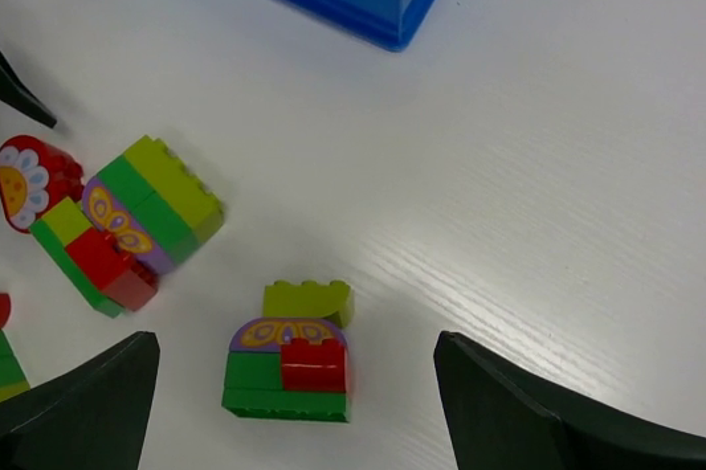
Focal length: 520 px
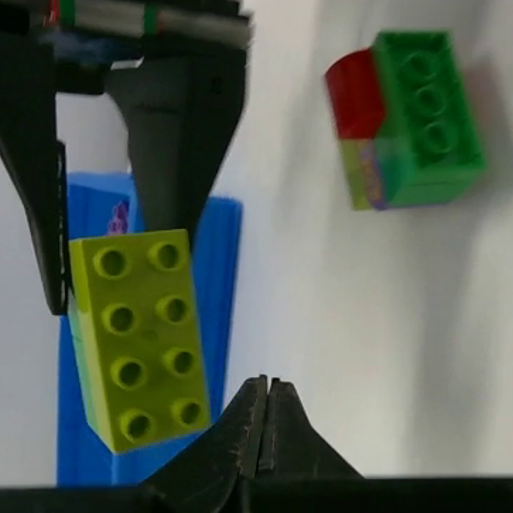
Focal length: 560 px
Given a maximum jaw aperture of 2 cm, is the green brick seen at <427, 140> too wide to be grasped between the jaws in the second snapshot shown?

yes

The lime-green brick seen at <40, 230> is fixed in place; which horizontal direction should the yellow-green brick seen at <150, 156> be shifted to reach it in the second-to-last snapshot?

left

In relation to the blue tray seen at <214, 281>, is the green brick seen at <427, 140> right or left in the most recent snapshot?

right

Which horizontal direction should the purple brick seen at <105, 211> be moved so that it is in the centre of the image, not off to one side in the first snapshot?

right

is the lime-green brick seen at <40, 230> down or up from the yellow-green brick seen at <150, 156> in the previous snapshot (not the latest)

down

